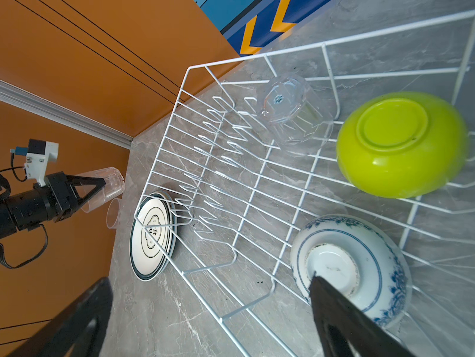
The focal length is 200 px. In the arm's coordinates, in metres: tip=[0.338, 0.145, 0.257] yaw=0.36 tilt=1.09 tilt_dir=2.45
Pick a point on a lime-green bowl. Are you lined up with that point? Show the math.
Lime-green bowl: at (394, 145)
Spot straight below the gripper: (339, 272)
Error right in the picture ~ 0.090 m
Error up in the picture ~ 0.105 m
Picture right, in the arm's axes = (cos(yaw), sin(yaw)) = (cos(0.36), sin(0.36)) = (0.936, 0.352)
Picture up, in the arm's axes = (-sin(yaw), cos(yaw)) = (-0.352, 0.936)
Move = error right * picture right + error up * picture up = 0.090 * (0.936, 0.352) + 0.105 * (-0.352, 0.936) = (0.047, 0.130) m
New position = tip + move = (0.338, 0.145) + (0.047, 0.130) = (0.385, 0.275) m
Distance to move = sqrt(0.047**2 + 0.130**2) = 0.138 m
Lined up (within 0.02 m)? 0.138 >= 0.02, so no
